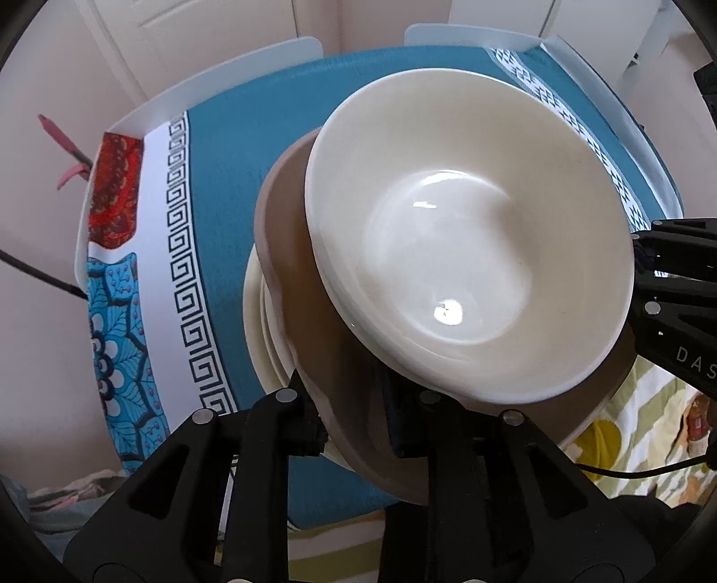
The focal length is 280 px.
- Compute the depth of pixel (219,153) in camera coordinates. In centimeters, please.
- 20.3 cm
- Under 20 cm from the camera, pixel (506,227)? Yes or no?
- yes
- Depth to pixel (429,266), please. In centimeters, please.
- 11.2 cm
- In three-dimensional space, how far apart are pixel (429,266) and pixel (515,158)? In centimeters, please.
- 6.4 cm
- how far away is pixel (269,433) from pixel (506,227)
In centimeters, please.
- 12.4 cm
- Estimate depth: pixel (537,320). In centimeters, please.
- 10.2 cm
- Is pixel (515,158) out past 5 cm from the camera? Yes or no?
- yes
